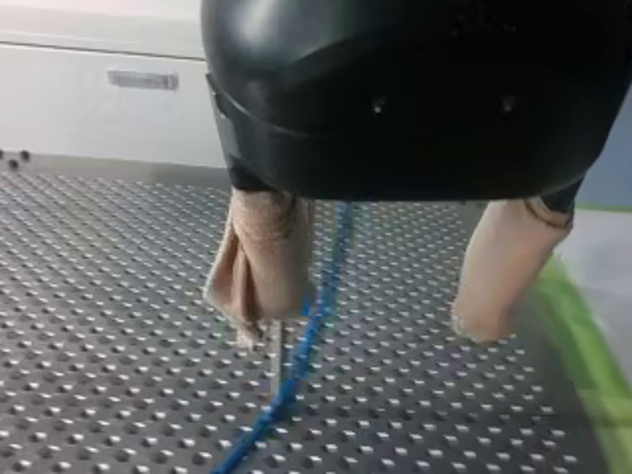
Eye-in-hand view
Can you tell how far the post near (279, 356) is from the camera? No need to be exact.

349 mm

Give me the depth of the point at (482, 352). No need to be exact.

427 mm

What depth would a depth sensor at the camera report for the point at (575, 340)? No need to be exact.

448 mm

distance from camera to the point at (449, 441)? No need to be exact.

349 mm

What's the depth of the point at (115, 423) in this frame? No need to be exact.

350 mm

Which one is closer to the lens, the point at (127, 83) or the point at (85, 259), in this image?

the point at (85, 259)

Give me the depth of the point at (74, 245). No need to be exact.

531 mm

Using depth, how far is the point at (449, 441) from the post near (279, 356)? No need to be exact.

113 mm

